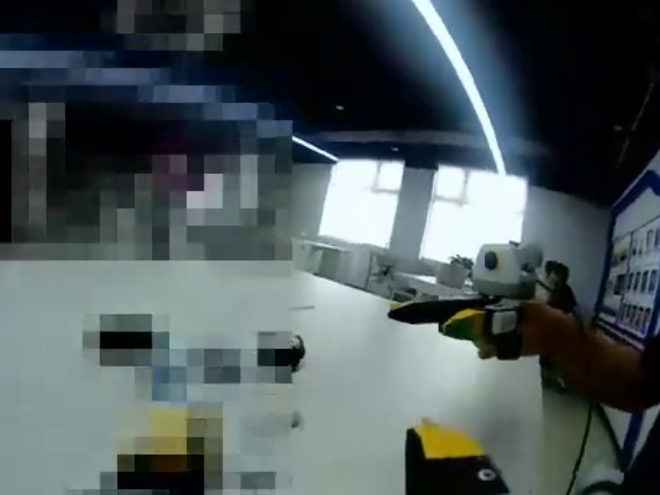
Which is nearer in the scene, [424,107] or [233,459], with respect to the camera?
[233,459]

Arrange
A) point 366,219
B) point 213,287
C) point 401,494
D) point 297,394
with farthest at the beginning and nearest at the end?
1. point 366,219
2. point 213,287
3. point 297,394
4. point 401,494

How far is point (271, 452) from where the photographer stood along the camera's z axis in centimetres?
21.0

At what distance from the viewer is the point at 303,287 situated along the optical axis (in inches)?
38.06

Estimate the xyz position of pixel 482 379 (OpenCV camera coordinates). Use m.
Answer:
(0.277, 0.225, 0.457)

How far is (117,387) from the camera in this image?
227 mm

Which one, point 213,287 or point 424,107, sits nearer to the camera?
point 213,287

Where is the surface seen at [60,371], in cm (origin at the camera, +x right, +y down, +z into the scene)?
(-28.2, 12.0, 20.5)

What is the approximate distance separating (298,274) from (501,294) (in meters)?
0.947

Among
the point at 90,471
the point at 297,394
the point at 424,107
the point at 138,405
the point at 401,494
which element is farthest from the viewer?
the point at 424,107

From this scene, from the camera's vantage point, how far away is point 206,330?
0.440 meters

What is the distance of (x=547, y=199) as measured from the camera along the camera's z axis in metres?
3.729

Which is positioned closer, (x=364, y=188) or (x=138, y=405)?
(x=138, y=405)

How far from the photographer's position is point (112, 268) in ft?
2.140

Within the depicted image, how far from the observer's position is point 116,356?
0.281 metres

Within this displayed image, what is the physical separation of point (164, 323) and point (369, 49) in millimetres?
3170

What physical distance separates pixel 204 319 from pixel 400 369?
1.118ft

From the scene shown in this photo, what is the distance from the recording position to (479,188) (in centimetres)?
434.7

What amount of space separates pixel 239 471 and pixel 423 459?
17.3 cm

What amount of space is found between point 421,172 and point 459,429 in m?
5.005

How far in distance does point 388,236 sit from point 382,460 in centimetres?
487.4

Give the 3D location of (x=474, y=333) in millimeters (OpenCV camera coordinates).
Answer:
(141, 79, 264)

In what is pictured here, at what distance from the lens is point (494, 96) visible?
2632mm
